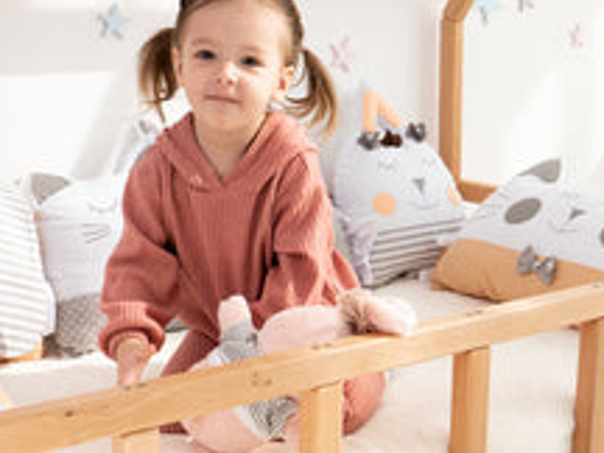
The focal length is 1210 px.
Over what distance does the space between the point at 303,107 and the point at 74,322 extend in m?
0.48

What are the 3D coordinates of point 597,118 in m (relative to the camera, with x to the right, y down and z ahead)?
(0.68, -0.25, 2.78)

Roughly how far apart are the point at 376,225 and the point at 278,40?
0.66 m

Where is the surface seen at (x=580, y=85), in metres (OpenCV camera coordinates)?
(0.63, -0.32, 2.72)

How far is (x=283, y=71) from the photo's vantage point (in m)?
1.58

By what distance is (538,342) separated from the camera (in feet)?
6.02

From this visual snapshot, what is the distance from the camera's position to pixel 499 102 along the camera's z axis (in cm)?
256

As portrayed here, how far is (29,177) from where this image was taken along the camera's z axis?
1880 mm

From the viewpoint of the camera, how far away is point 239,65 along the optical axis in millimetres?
1517

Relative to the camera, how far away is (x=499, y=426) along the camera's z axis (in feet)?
5.18

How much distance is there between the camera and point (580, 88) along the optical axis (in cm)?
272

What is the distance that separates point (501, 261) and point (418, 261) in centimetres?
22

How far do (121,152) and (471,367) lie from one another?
798 mm

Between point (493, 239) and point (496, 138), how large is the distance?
59cm

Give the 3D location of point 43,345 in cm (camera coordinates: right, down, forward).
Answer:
(-39, 18, 186)

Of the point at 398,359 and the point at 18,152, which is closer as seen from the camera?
the point at 398,359

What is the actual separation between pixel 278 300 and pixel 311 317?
0.44ft

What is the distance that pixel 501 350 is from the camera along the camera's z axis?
178cm

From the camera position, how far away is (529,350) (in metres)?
1.80
